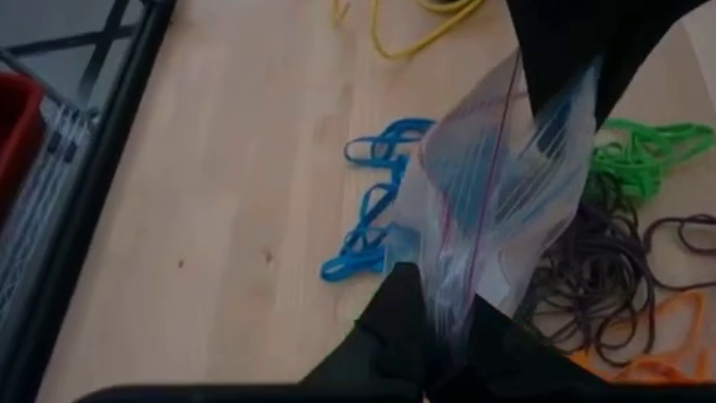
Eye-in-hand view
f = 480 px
### Pixel (64, 329): less than 230 millimeters from camera?
No

### I need to know if pixel (3, 3) is closer than 3000 millimeters to the camera.
Yes

### How far does pixel (557, 58) lie from the point of view of this shot (mm)? A rough figure will do.
~163 millimeters

### How far apart are pixel (547, 307) and pixel (557, 58) in real space, point to point (mm)? A rough figure will do.
~163 millimeters

### Which is the far one, pixel (547, 307) or pixel (334, 57)?
Pixel (334, 57)

### In this picture, how far from the camera is pixel (349, 354) (mm)? A rough figure will do.
~65 millimeters

### From where this photo was taken, how far away is pixel (55, 27) (mm)? A rough figure will do.
~1936 millimeters

### What's the as-the-crow-flies distance from pixel (55, 27) to pixel (334, 57) (mm)? A rough figure will do.
~1985 millimeters

